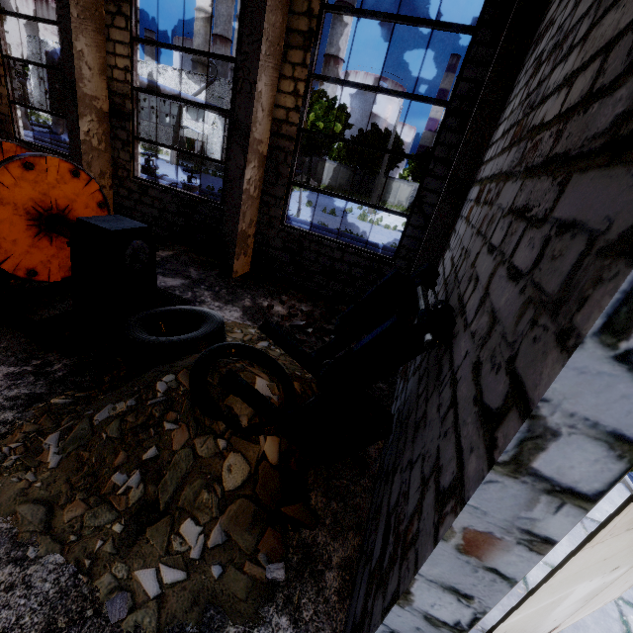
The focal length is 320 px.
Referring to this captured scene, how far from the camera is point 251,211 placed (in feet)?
24.3

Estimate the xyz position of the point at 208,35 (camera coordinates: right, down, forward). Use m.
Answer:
(-16.23, -42.17, 47.44)

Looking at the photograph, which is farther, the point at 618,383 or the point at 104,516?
the point at 104,516

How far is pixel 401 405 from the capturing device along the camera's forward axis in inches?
150

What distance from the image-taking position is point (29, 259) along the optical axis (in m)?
4.80

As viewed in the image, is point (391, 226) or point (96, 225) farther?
point (391, 226)

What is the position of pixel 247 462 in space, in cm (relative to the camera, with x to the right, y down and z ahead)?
(-66, 140, 303)

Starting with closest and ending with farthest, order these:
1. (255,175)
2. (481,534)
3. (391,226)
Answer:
(481,534) → (255,175) → (391,226)

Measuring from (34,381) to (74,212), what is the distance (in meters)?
2.94

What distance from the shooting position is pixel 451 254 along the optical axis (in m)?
4.49

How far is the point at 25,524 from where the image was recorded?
96.3 inches

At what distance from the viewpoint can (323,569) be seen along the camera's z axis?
2676mm

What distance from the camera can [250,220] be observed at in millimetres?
7512

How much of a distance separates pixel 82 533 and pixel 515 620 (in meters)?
2.94

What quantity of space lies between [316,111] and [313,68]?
96.7 ft

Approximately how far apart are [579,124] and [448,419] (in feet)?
5.16

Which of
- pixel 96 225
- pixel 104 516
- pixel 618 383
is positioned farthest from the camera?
pixel 96 225

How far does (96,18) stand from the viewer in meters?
7.17

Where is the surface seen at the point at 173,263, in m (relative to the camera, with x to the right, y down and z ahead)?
(-3.46, -1.28, 7.66)

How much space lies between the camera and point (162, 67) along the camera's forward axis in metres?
31.3

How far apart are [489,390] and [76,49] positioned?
1040 cm

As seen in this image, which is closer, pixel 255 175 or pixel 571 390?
pixel 571 390

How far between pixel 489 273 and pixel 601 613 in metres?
4.00
